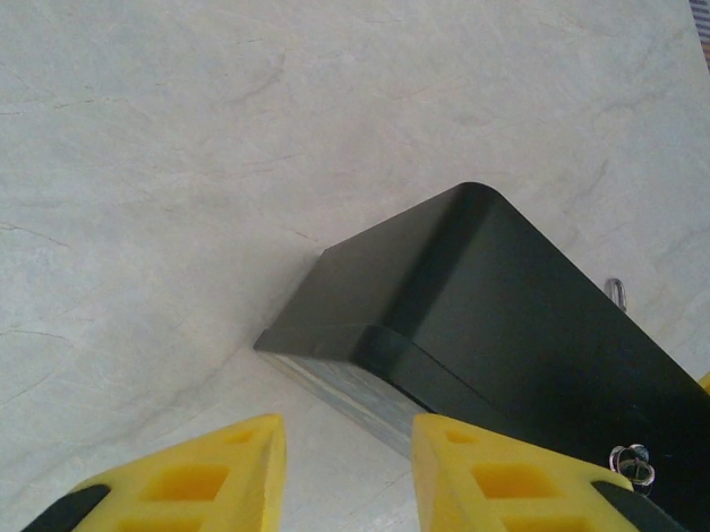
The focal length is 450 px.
Please identify which of pixel (139, 32) and pixel (600, 129) is nearest the camera.

Pixel (139, 32)

How much distance separates the camera from pixel (159, 32)? A rough figure will do. Say it as you would aloud.

Thirty centimetres

what depth is pixel (199, 366) at
A rough figure will do. Say it as you would aloud.

Twenty-eight centimetres

Estimate how far from the lens pixel (25, 70) is. A rough figure will do. Say it as you would aloud.

Twenty-six centimetres

Measure pixel (199, 366) to pixel (25, 70), straight line. A rough figure will do. Say it as you would aloud.

Twenty-one centimetres

What is the distance between the camera and pixel (706, 232)? A rough figure will do. Say it as you would aloud.

Fifty-three centimetres

Tell me how far into the scene pixel (328, 302) sits, measured from the camera. A rough figure will do. Say it as you would aloud.

Twenty-two centimetres

